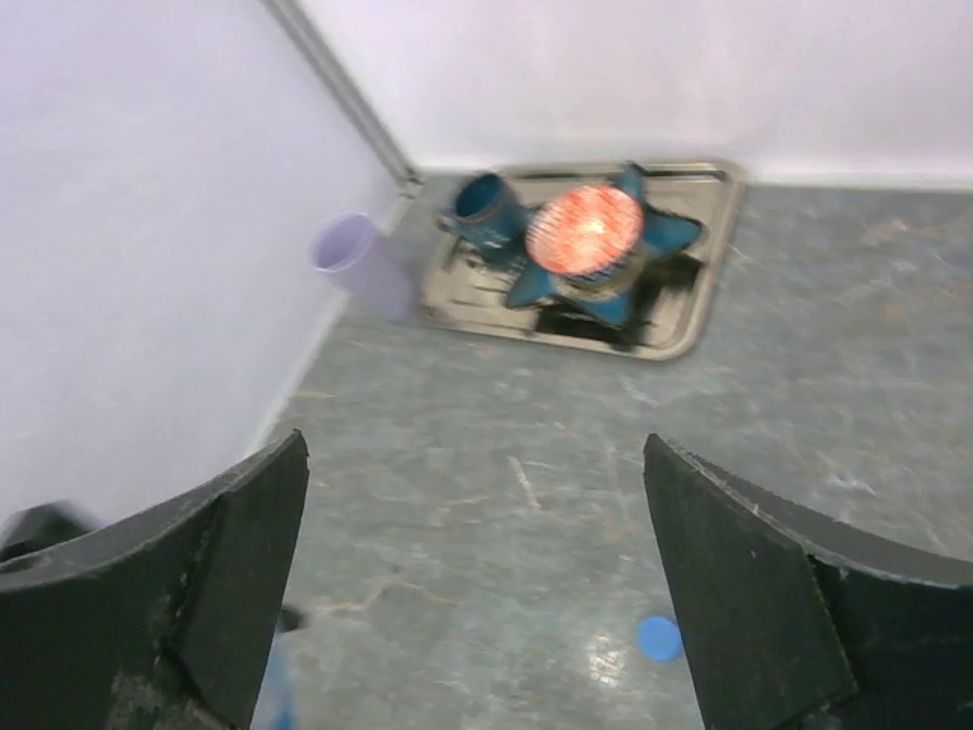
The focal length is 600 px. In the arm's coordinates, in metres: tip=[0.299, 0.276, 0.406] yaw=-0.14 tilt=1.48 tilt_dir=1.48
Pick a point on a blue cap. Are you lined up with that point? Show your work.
Blue cap: at (660, 639)
Where the gripper would land if it went straight down: (708, 662)
Gap right in the picture ~ -0.031 m
Gap up in the picture ~ 0.018 m
Picture right, in the arm's axes = (cos(yaw), sin(yaw)) = (cos(-0.14), sin(-0.14)) = (0.990, -0.140)
Picture up, in the arm's axes = (-sin(yaw), cos(yaw)) = (0.140, 0.990)
Move = gap right * picture right + gap up * picture up = -0.031 * (0.990, -0.140) + 0.018 * (0.140, 0.990) = (-0.028, 0.022) m
New position = tip + move = (0.299, 0.276) + (-0.028, 0.022) = (0.271, 0.298) m
Distance to move = sqrt((-0.028)**2 + 0.022**2) = 0.036 m
Lined up (within 0.02 m)? 0.036 >= 0.02, so no
